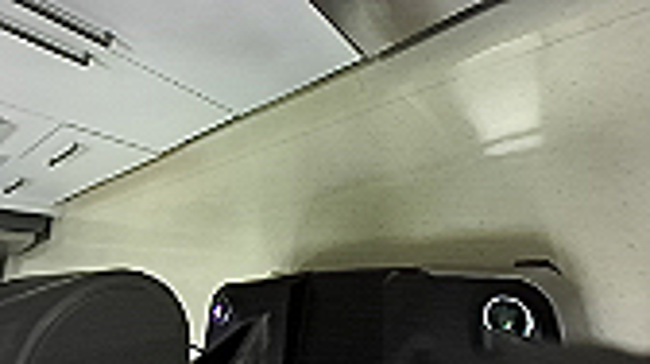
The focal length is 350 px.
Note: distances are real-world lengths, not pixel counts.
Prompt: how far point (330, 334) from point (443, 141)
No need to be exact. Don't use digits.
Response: five hundred fifteen millimetres

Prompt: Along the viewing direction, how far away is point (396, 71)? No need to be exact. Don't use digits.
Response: nine hundred sixty-four millimetres

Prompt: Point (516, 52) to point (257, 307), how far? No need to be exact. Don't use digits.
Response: seven hundred ninety-nine millimetres

